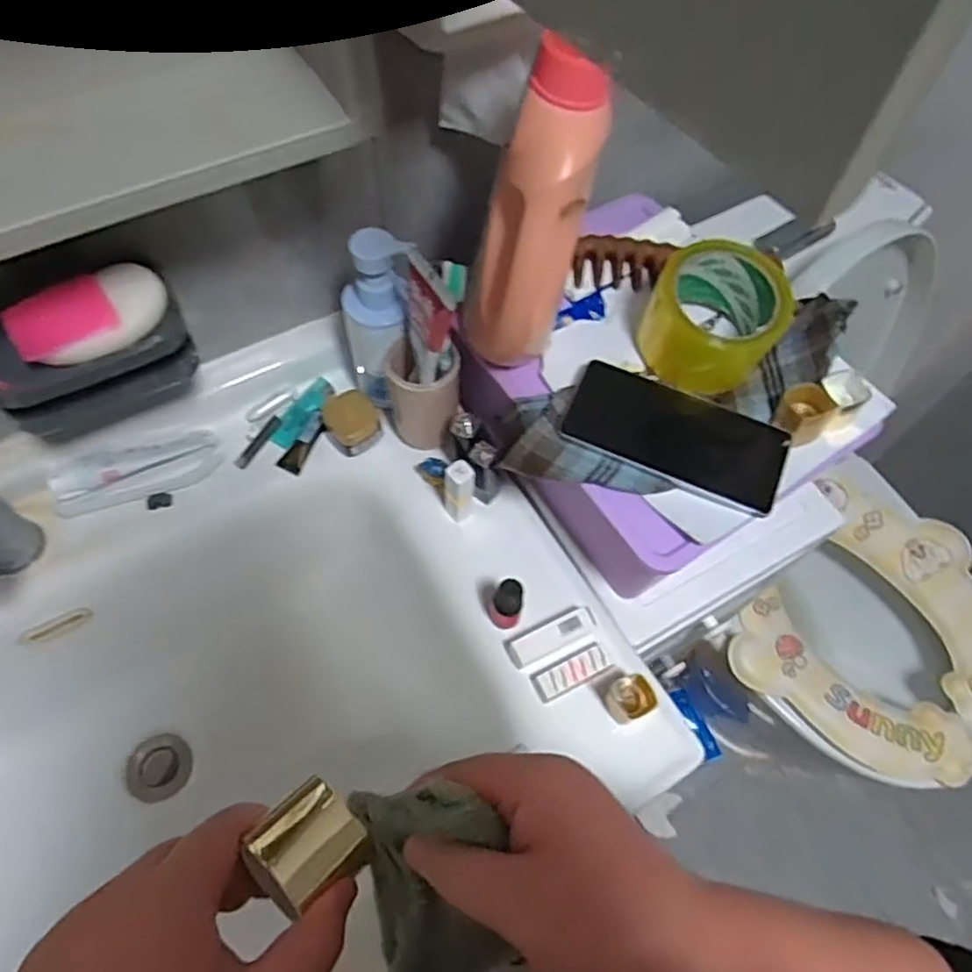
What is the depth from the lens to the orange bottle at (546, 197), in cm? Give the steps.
Edges: (580, 52), (493, 363)
Real size across the line of sight ≈ 21.5 cm
Size in the image = sqrt((580 - 493)^2 + (363 - 52)^2) = 323 px
Focal length ≈ 690 px
Distance = focal length * real size / size in the image = 690 * 21.5 / 323 = 45.9 cm
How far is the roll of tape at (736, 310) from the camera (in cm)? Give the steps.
Edges: (751, 246), (679, 390)
Real size across the line of sight ≈ 12.4 cm
Size in the image = sqrt((751 - 679)^2 + (390 - 246)^2) = 161 px
Distance = focal length * real size / size in the image = 690 * 12.4 / 161 = 53.1 cm
